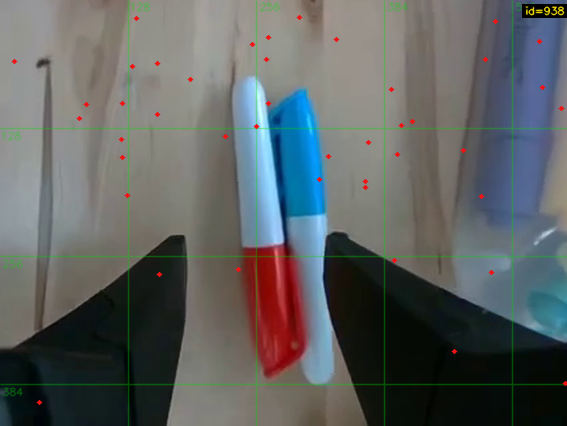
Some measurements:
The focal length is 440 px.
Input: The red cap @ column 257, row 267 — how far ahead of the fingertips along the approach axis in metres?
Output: 0.014 m.
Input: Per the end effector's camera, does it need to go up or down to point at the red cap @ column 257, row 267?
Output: Down.
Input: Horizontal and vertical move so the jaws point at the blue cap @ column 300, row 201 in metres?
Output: 0.012 m to the right and 0.007 m up.
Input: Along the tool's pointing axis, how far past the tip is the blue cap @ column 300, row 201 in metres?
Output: 0.023 m.
